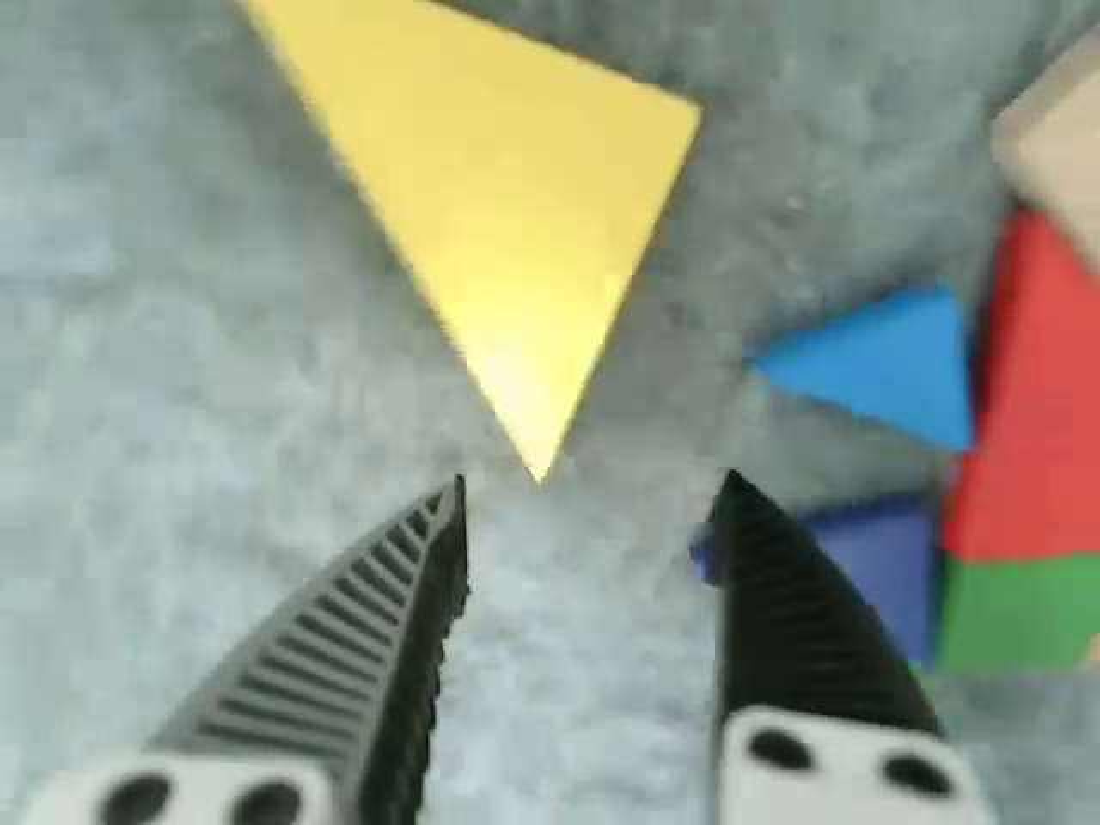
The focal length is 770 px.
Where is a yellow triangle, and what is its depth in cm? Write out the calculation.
Pixel: (513, 164)
Edges: (392, 239), (641, 86)
Size in the image = √((641 - 392)² + (239 - 86)²) = 292 px
Real size ≈ 3.9 cm
Distance = focal length × real size / size in the image = 770 × 3.9 / 292 = 10.3 cm
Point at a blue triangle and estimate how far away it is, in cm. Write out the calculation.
Pixel: (887, 361)
Edges: (780, 386), (966, 366)
Size in the image = √((966 - 780)² + (386 - 366)²) = 187 px
Real size ≈ 3.2 cm
Distance = focal length × real size / size in the image = 770 × 3.2 / 187 = 13.2 cm
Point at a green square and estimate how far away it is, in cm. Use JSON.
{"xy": [1014, 614], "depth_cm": 17.0}
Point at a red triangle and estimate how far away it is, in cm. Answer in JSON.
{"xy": [1025, 499], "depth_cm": 15.6}
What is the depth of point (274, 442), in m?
0.15
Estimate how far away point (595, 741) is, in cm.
19.6
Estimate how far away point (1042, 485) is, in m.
0.15
